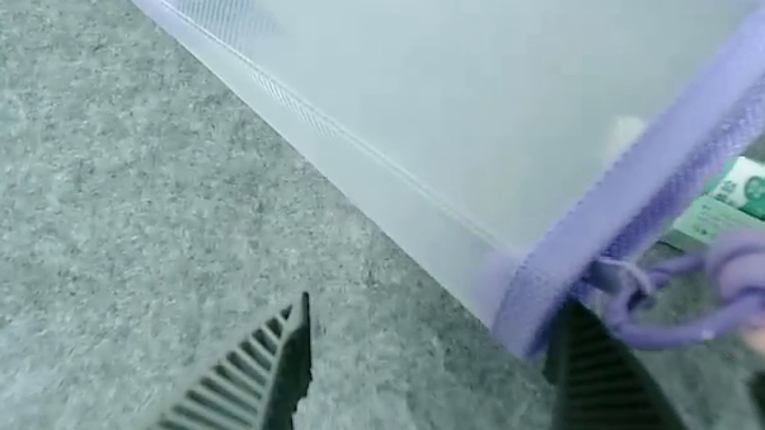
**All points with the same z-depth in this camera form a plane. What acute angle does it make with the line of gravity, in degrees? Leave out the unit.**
72

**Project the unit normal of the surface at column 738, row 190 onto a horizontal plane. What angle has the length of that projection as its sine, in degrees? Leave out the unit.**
22

